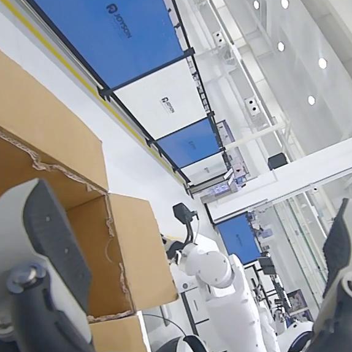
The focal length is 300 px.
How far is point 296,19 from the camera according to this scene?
20.611ft

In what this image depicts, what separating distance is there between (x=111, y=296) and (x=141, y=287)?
0.054 metres

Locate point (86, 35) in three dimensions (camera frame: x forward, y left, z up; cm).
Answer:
(265.8, 79.2, 124.1)

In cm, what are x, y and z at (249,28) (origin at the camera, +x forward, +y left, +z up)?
(732.3, -183.2, 370.8)

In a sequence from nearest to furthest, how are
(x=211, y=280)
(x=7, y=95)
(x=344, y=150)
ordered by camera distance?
(x=7, y=95), (x=211, y=280), (x=344, y=150)

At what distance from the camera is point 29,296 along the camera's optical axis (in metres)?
0.078

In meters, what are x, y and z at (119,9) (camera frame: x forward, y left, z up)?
(2.522, 0.478, 1.401)

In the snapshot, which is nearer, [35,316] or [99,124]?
[35,316]

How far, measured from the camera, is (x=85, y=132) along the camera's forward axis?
0.573 m

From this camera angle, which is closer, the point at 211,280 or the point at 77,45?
the point at 211,280

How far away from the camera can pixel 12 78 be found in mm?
408

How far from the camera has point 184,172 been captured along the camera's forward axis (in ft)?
18.150

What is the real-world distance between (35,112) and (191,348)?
1.978 meters

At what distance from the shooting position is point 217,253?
668 millimetres

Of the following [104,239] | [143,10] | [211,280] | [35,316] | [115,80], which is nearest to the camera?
[35,316]

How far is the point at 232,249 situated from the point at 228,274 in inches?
223.38

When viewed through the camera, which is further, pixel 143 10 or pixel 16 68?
pixel 143 10

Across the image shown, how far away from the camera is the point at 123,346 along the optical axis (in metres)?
0.401

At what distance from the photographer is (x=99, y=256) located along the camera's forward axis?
1.611 feet

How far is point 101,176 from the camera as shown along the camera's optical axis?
57.7 cm

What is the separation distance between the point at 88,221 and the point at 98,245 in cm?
4.7

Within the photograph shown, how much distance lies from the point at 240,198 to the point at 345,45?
11.679 ft

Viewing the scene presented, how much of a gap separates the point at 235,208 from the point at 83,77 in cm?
412.3
